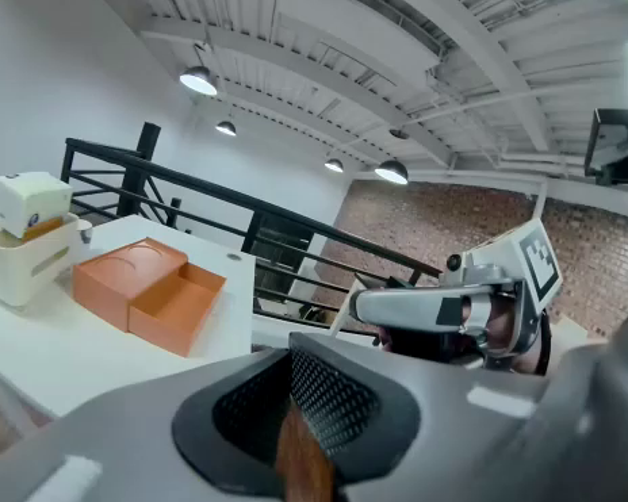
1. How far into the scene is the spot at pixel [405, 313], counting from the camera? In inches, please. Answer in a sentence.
The spot at pixel [405, 313] sits 5.7 inches from the camera.
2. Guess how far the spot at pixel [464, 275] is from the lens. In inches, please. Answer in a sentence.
Along the camera's viewing axis, the spot at pixel [464, 275] is 7.1 inches out.
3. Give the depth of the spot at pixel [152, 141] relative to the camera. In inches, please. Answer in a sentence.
Measured from the camera, the spot at pixel [152, 141] is 67.2 inches away.
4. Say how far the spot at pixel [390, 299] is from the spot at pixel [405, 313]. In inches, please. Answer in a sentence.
The spot at pixel [405, 313] lies at a distance from the spot at pixel [390, 299] of about 0.6 inches.
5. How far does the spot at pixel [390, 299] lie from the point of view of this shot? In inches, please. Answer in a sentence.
The range from the camera to the spot at pixel [390, 299] is 5.9 inches.
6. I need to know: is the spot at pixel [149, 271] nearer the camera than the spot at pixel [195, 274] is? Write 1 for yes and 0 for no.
1
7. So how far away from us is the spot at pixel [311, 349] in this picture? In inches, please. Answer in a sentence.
From the viewpoint of this photo, the spot at pixel [311, 349] is 3.6 inches away.
